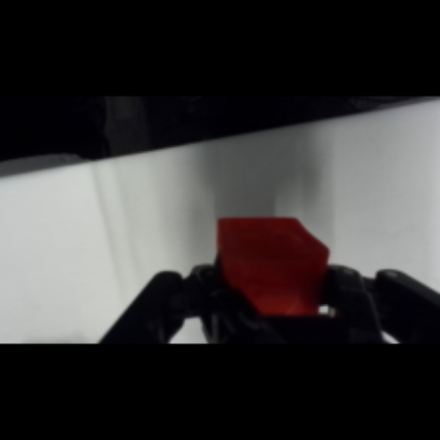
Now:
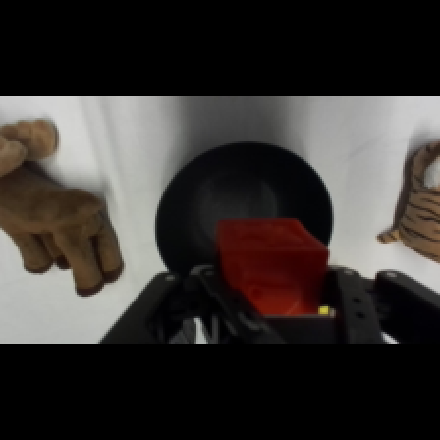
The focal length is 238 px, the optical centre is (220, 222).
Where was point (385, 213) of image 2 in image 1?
out of view
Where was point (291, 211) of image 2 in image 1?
out of view
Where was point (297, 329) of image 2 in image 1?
on the gripper
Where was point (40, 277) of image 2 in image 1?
out of view
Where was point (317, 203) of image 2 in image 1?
out of view
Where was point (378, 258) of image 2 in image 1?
out of view
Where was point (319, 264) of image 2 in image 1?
on the gripper
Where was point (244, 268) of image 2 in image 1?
moved
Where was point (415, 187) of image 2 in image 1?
out of view
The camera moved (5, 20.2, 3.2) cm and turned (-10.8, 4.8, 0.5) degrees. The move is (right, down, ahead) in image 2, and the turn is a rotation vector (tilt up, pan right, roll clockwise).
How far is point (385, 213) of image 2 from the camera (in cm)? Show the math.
In image 1: out of view, so can't triangulate
Estimated depth ≈ 29.9 cm
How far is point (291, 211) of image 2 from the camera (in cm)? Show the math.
In image 1: out of view, so can't triangulate
Estimated depth ≈ 27.5 cm
